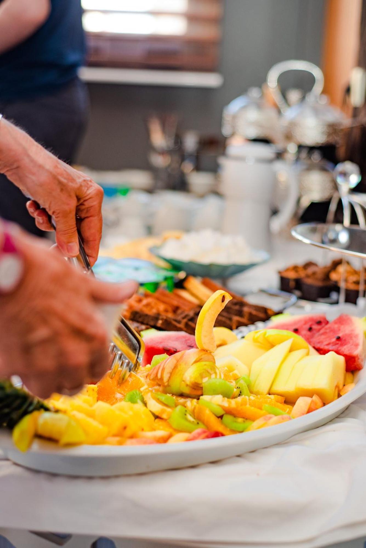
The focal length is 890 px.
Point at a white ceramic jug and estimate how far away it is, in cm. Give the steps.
Pixel: (255, 192)
Opposite edges: (249, 143), (260, 248)
Span in the image = sqrt((260 - 249)**2 + (248 - 143)**2) = 106 px
Physical span ~ 24.8 cm
Depth = focal length * physical span / span in the image = 890 * 24.8 / 106 = 208.2 cm
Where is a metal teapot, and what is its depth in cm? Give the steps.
Pixel: (307, 111)
Opposite edges: (280, 63), (328, 144)
Span in the image = sqrt((328 - 280)**2 + (144 - 63)**2) = 94 px
Physical span ~ 23.9 cm
Depth = focal length * physical span / span in the image = 890 * 23.9 / 94 = 226.3 cm
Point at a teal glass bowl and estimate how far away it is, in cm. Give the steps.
Pixel: (212, 267)
Opposite edges: (152, 252), (266, 261)
Span in the image = sqrt((266 - 152)**2 + (261 - 252)**2) = 114 px
Physical span ~ 21.9 cm
Depth = focal length * physical span / span in the image = 890 * 21.9 / 114 = 171.0 cm
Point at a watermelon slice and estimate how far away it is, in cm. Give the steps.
Pixel: (302, 325)
Opposite edges: (270, 324), (327, 324)
Span in the image = 327 - 270 = 57 px
Physical span ~ 8.5 cm
Depth = focal length * physical span / span in the image = 890 * 8.5 / 57 = 132.7 cm
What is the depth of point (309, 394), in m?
1.140
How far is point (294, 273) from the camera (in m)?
1.691
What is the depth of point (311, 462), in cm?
103.3
